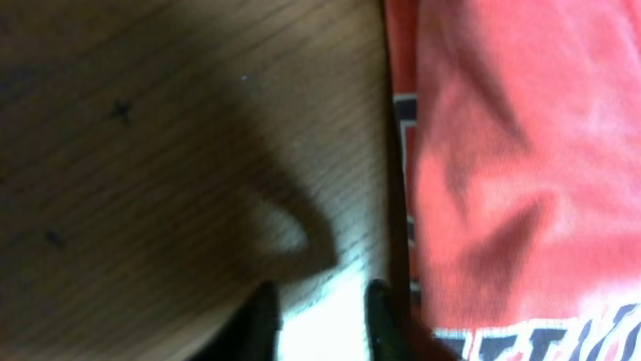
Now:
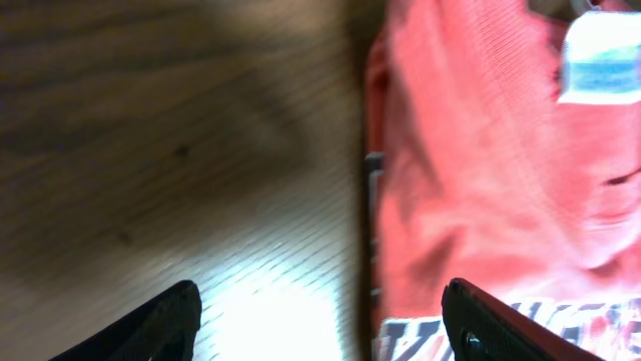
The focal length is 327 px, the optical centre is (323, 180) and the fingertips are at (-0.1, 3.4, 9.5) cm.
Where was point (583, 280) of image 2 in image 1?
out of view
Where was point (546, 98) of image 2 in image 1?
out of view
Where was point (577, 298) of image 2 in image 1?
out of view
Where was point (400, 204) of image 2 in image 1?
[446, 164]
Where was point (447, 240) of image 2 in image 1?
[525, 215]
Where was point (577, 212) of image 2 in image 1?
out of view
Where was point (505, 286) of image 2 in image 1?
[617, 283]
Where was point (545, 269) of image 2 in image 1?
out of view
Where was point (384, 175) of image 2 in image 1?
[418, 126]
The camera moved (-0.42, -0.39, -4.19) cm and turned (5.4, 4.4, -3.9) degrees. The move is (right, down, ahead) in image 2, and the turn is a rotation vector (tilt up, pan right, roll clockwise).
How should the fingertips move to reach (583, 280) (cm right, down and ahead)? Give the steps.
Same point in image 1: out of view, so can't triangulate
Estimated depth: about 14.8 cm
Right of the camera: about 12.0 cm
Down from the camera: about 4.6 cm
From the fingertips = (right, down, depth) - fingertips = (12.0, 4.6, 14.8) - (-0.1, 3.4, 9.5) = (12.1, 1.2, 5.3) cm
Between the fingers? no
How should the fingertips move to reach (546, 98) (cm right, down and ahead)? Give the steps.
Same point in image 1: out of view, so can't triangulate
Estimated depth: about 13.6 cm
Right of the camera: about 9.4 cm
Down from the camera: about -3.5 cm
From the fingertips = (right, down, depth) - fingertips = (9.4, -3.5, 13.6) - (-0.1, 3.4, 9.5) = (9.5, -6.9, 4.1) cm
Between the fingers? no
